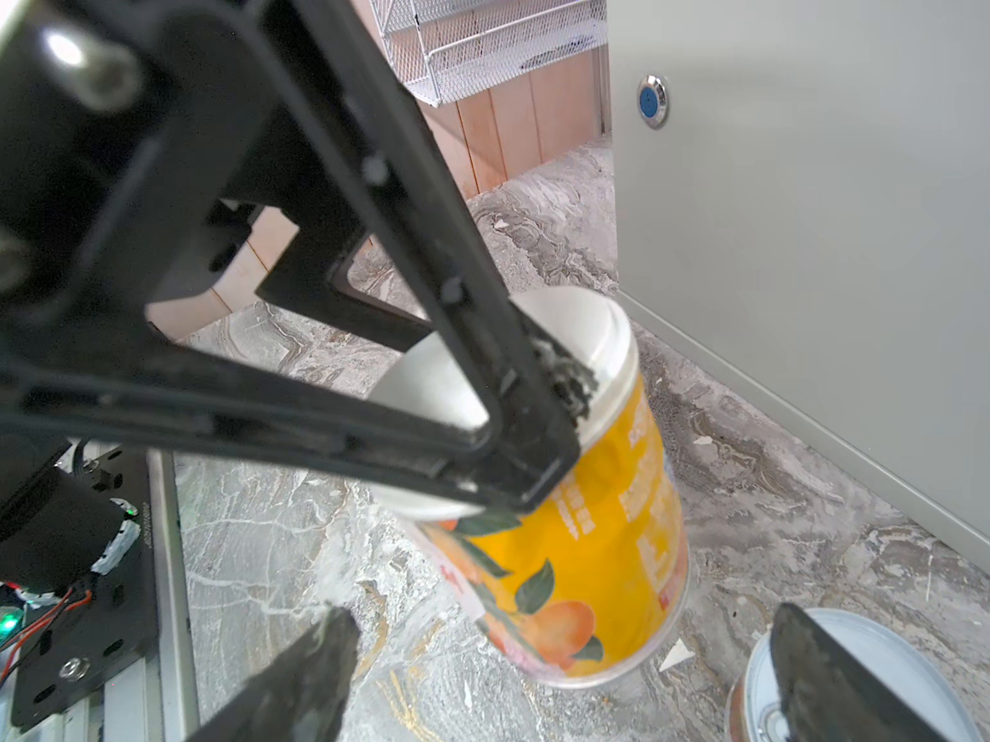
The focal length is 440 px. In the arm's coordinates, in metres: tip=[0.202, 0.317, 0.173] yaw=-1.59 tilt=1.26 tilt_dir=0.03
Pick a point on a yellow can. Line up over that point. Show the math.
Yellow can: pixel (574, 538)
Where the gripper would land: (553, 628)
Offset right in the picture ~ 0.008 m
Offset up in the picture ~ 0.007 m
Picture right, in the arm's axes = (cos(yaw), sin(yaw)) = (cos(-1.59), sin(-1.59)) = (-0.019, -1.000)
Picture up, in the arm's axes = (-sin(yaw), cos(yaw)) = (1.000, -0.019)
Move = offset right * picture right + offset up * picture up = 0.008 * (-0.019, -1.000) + 0.007 * (1.000, -0.019) = (0.007, -0.008) m
New position = tip + move = (0.202, 0.317) + (0.007, -0.008) = (0.209, 0.309) m
Distance to move = sqrt(0.007**2 + (-0.008)**2) = 0.011 m
Lined up to begin with (within 0.02 m)? 0.011 < 0.02, so yes
